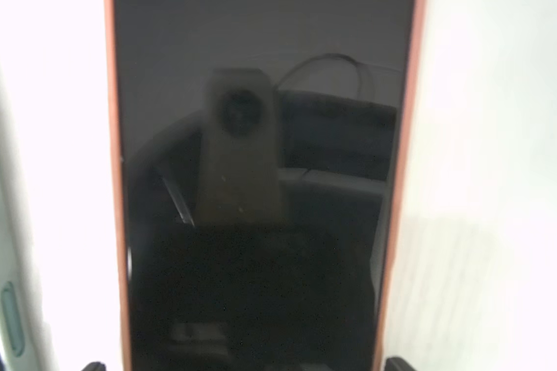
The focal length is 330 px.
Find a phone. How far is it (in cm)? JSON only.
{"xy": [265, 7], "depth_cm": 8.1}
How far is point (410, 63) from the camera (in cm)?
8.6
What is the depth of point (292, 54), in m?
0.084
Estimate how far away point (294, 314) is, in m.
0.097
